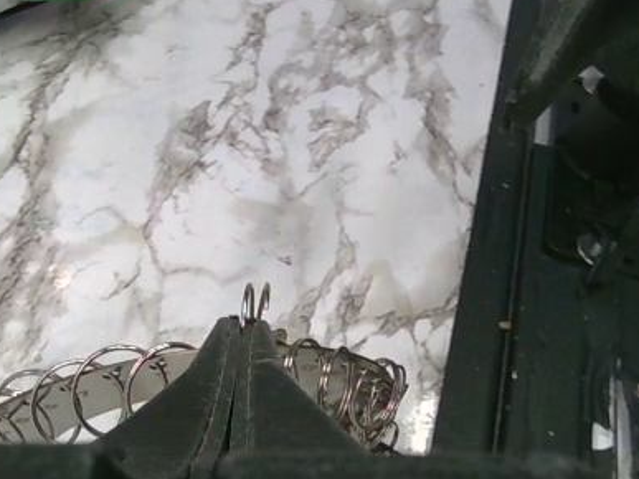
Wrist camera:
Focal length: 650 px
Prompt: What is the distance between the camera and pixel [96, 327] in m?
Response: 0.353

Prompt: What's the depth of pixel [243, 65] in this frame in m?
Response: 0.514

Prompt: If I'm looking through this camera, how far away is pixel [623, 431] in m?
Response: 0.365

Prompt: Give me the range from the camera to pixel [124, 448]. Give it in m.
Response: 0.074

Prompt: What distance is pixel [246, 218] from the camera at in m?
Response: 0.419

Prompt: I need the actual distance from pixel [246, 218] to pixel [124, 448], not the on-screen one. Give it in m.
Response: 0.348

